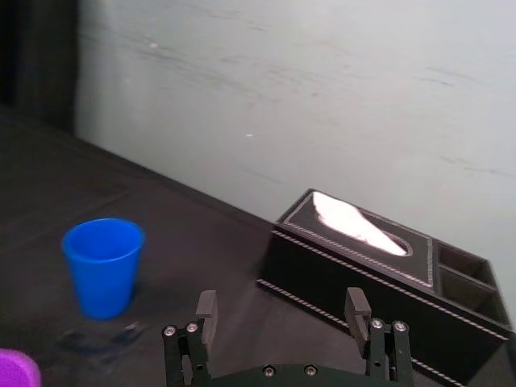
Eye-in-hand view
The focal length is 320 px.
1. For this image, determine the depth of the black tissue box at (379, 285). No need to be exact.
Maybe 32 centimetres.
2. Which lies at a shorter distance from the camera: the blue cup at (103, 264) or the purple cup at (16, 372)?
The purple cup is closer to the camera.
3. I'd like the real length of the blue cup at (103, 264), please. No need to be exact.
around 9 centimetres
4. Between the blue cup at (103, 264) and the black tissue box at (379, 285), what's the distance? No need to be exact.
Just about 26 centimetres.
